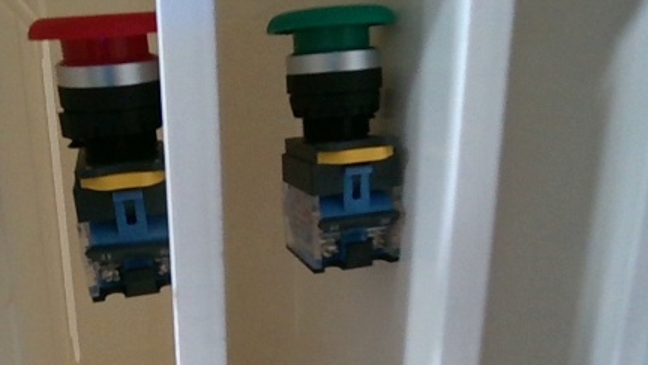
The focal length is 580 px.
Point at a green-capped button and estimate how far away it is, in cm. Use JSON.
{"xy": [326, 29], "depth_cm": 16.3}
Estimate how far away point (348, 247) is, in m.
0.181
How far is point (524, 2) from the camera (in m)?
0.207
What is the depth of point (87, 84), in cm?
15.1
